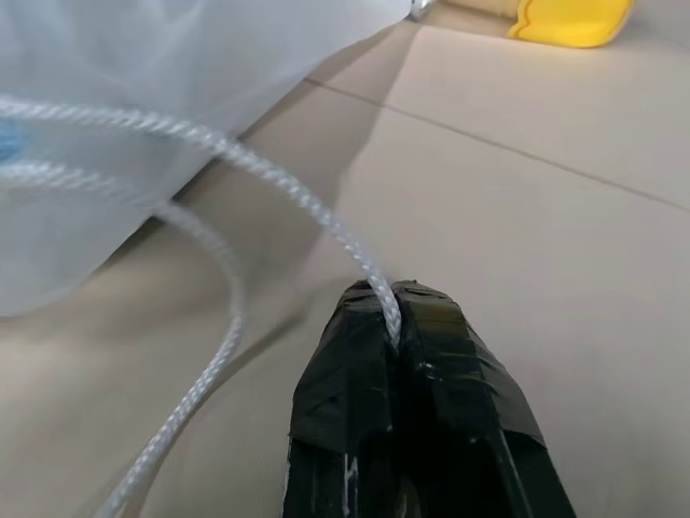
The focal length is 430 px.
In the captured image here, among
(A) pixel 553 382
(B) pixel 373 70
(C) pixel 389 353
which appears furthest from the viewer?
(B) pixel 373 70

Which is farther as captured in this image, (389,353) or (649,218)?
(649,218)

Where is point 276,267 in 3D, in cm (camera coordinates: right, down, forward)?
(-1.7, 0.2, 11.2)

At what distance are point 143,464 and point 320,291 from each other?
53mm

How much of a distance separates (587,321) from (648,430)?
2.7 centimetres

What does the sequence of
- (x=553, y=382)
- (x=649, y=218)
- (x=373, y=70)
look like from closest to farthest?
(x=553, y=382)
(x=649, y=218)
(x=373, y=70)

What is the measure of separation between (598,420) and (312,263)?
7.5cm

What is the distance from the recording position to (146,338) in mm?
101

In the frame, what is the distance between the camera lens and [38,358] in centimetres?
9.9

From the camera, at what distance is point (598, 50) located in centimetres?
21.9

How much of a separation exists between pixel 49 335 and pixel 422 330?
9.1 centimetres

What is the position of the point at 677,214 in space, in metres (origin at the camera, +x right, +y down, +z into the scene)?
(0.111, -0.015, 0.137)

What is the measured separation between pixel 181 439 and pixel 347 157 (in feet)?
0.339

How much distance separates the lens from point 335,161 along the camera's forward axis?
0.148 meters

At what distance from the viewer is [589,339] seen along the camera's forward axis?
0.333 ft

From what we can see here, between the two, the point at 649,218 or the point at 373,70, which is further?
the point at 373,70

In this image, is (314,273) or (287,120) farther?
(287,120)

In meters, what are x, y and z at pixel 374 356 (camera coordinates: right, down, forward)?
(0.005, 0.015, 0.064)

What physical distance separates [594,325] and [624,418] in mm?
23

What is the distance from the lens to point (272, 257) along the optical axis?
114mm

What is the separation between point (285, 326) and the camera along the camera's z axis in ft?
0.335

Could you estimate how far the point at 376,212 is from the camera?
0.426 ft

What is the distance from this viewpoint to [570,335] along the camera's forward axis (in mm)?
102
